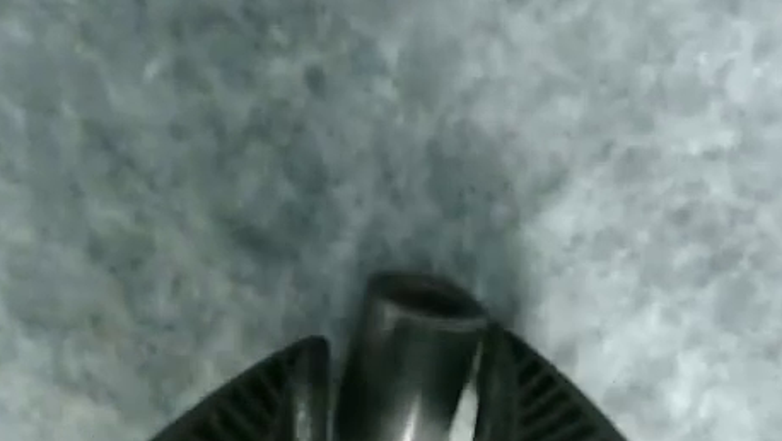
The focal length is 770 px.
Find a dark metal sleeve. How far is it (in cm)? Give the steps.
Position in the image: (403, 392)
Endpoints: (341, 379), (455, 414)
Apparent size = sqrt((455 - 341)**2 + (414 - 379)**2) = 119 px
Real size ~ 1.8 cm
Distance from the camera = focal length * real size / apparent size = 770 * 1.8 / 119 = 11.6 cm
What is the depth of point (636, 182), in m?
0.110
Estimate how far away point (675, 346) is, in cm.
11.7
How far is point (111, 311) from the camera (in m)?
0.121
